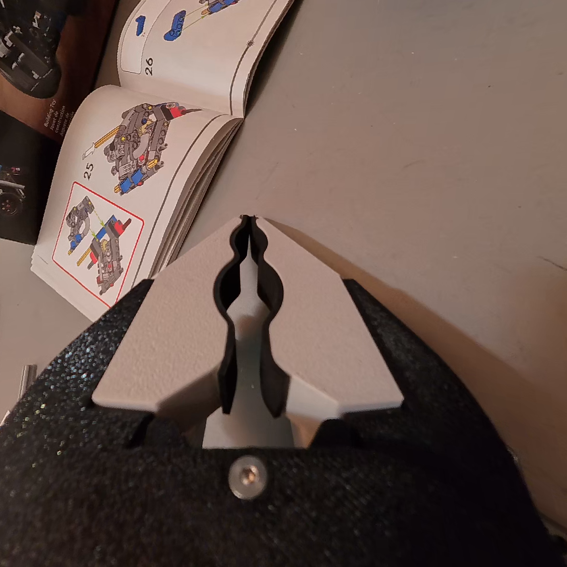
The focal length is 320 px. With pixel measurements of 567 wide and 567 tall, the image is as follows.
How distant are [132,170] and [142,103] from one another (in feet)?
0.138

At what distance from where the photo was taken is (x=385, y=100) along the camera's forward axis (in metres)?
0.141

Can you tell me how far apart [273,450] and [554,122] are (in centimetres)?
14.4

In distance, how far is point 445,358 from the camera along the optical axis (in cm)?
12.2

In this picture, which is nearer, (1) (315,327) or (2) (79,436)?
(2) (79,436)

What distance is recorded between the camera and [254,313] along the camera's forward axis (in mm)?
146

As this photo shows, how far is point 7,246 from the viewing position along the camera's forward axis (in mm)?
211

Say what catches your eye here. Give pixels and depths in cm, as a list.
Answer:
- bare grey table [450,160]: 12.9 cm
- open instruction booklet [183,77]: 16.8 cm

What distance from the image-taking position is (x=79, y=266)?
0.582 feet

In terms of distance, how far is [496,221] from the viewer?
122mm

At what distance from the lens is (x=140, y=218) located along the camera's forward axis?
159mm

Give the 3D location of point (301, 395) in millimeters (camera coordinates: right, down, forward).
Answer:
(3, 23, 71)

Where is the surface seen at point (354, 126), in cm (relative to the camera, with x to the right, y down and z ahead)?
(3.1, -7.1, 14.3)

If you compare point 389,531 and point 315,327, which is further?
point 315,327

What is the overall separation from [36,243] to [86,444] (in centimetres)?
19.7

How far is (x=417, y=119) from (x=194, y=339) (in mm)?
126

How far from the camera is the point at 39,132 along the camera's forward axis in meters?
0.179
